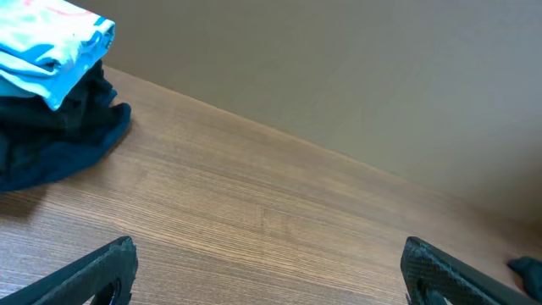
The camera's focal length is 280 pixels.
Query: Please indicate whether the light-blue garment at [57, 37] is to the left or right of the robot's gripper in the image.
Result: Left.
Query: gripper needs to line up with the dark cloth at [55, 142] — move left or right?
Result: Left.
Query: For the gripper to back away from the light-blue garment at [57, 37], is the correct image-space direction up or down?
Result: Down.
Query: With respect to the picture, does the light-blue garment at [57, 37] head down or up to reach the dark cloth at [55, 142]?
Result: Down.
